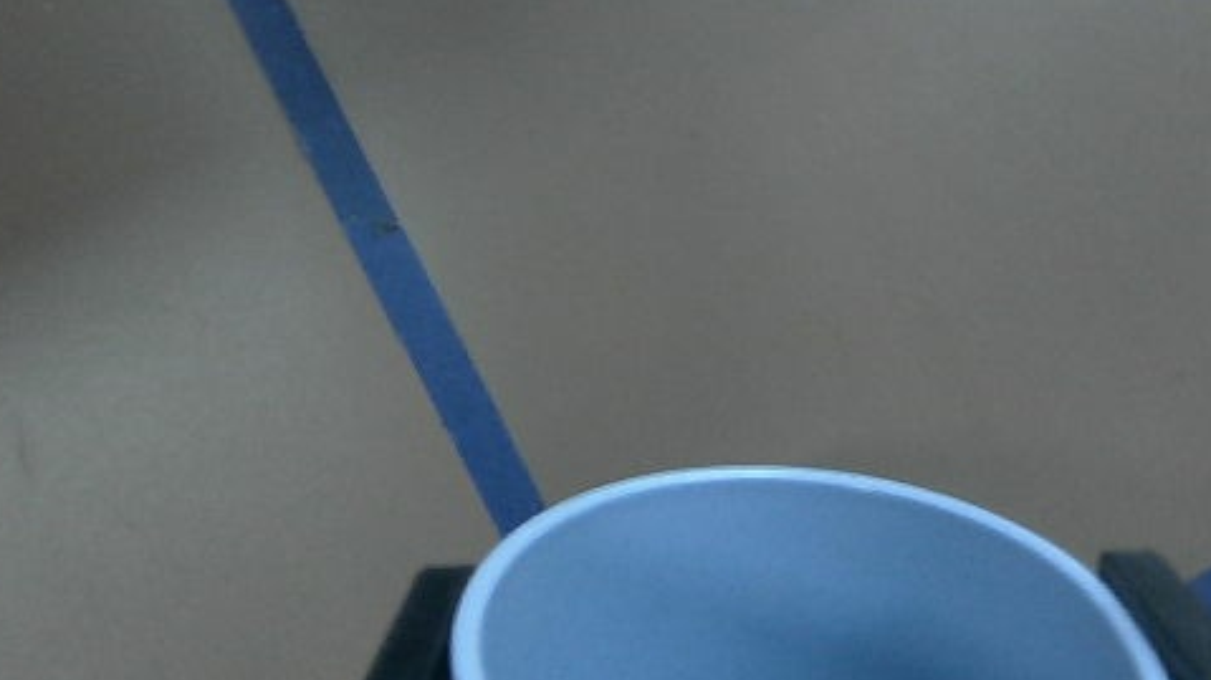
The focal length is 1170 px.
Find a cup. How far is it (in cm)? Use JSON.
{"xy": [767, 623], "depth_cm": 16.0}
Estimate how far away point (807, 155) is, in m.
0.236
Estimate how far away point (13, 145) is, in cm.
21.4
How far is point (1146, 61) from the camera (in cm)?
24.9
